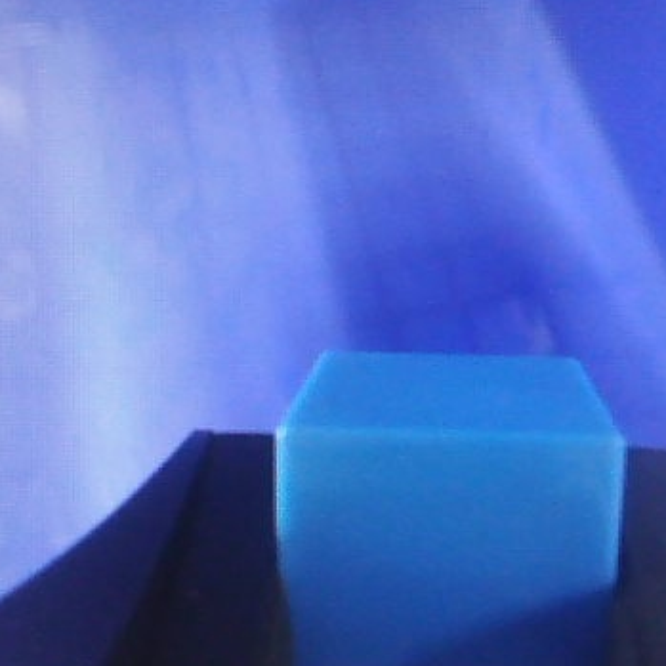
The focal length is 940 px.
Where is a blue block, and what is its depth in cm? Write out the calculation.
Pixel: (449, 483)
Edges: (280, 545), (617, 549)
Size in pixels = √((617 − 280)² + (549 − 545)²) = 337 px
True size ≈ 3.2 cm
Depth = focal length × true size / size in pixels = 940 × 3.2 / 337 = 8.9 cm
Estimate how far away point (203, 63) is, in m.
0.429
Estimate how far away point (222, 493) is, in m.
0.096
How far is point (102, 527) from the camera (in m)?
0.091
